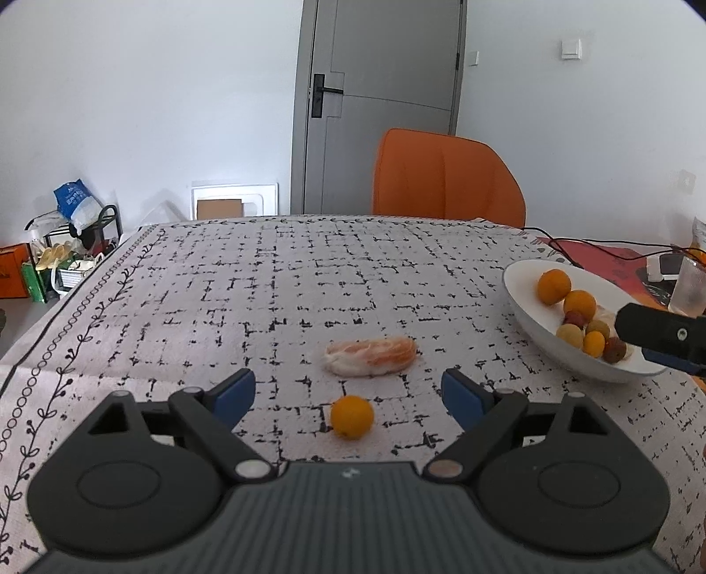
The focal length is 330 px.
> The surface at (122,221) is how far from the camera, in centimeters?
148.5 cm
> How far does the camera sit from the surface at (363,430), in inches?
6.7 in
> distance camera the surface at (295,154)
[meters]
1.530 m
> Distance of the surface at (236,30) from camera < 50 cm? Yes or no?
No
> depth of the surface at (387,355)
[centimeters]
21.8 cm
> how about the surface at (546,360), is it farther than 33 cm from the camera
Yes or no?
No
